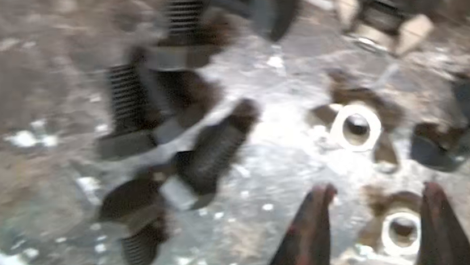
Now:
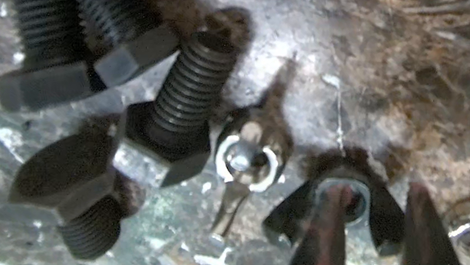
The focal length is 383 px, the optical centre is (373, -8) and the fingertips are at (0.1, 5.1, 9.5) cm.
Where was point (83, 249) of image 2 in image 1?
[137, 260]
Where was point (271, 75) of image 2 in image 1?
[260, 134]
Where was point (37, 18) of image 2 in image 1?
[121, 103]
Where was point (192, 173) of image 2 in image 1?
[209, 203]
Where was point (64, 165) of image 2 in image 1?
[131, 197]
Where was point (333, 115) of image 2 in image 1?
[301, 159]
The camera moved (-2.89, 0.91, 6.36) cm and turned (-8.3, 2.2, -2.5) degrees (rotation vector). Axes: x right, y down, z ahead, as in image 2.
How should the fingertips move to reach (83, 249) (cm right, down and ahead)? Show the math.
In image 1: (137, 260)
Lens distortion: small, but non-square pixels can throw off triangulation
Depth ≈ 11.4 cm
Right of the camera ≈ -8.7 cm
Down from the camera ≈ 7.2 cm
Offset = (right, down, depth) - fingertips = (-8.7, 7.2, 11.4) - (0.1, 5.1, 9.5) = (-8.8, 2.1, 1.9) cm
Between the fingers? no
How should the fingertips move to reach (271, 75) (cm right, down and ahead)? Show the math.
In image 1: (260, 134)
Lens distortion: small
With the camera's turn undone = (260, 134) rotated by (8.3, -2.2, 2.5) degrees = (244, 70)
Disparity in x = 244 - 271 = -27 px
Pixels from centre = 244 - 373 = -129 px
Depth = (focal length · move right - pixels from centre · move ahead) / disparity = (383 · (-2.89) - (-129) · 6.36) / (-27) = (-1106.87 - (-820.44)) / (-27) = -286.43 / (-27) = 10.6 cm
Right of the camera = (x - centre x) · depth / focal length = (271 - 373) · 10.6 / 383 = -2.8 cm
Down from the camera = (y - centre y) · depth / focal length = (75 - (-8)) · 10.6 / 383 = 2.3 cm
Offset = (right, down, depth) - fingertips = (-2.8, 2.3, 10.6) - (0.1, 5.1, 9.5) = (-2.9, -2.8, 1.1) cm
Between the fingers? no
